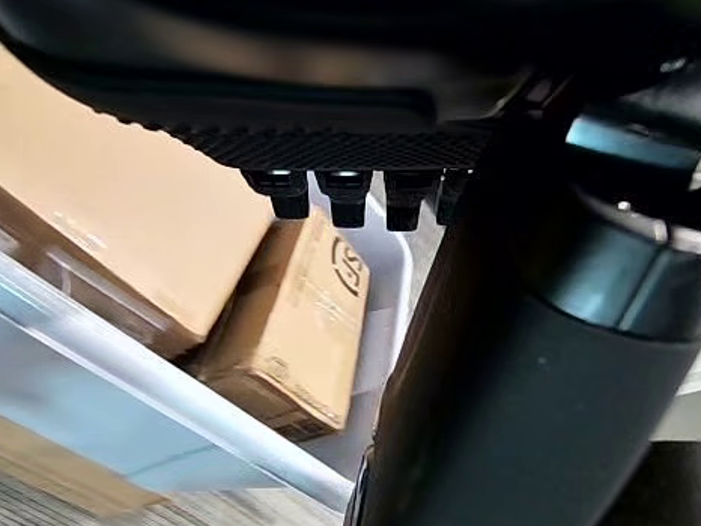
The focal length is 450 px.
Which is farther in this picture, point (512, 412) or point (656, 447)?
point (656, 447)

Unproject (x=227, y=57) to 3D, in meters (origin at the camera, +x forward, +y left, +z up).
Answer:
(0.053, 0.014, 0.023)

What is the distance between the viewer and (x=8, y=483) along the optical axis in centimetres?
57.0

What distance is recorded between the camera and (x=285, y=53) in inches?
2.03

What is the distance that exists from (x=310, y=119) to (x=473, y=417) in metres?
0.048

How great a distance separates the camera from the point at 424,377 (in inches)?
2.87

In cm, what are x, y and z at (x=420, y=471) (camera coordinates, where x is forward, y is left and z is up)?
(7.6, -1.1, -3.5)

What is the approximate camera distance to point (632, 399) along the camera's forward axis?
60 mm

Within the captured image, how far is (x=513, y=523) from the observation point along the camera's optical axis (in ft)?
0.247

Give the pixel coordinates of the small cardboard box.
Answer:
(300, 329)

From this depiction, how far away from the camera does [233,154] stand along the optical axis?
0.084 metres

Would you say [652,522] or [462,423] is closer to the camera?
[462,423]

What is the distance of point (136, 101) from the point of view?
6.1 centimetres

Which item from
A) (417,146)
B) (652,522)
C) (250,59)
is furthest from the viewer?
(652,522)

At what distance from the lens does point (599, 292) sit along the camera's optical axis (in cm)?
5.3

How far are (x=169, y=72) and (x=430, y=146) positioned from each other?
0.128 feet

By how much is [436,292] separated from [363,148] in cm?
2.7
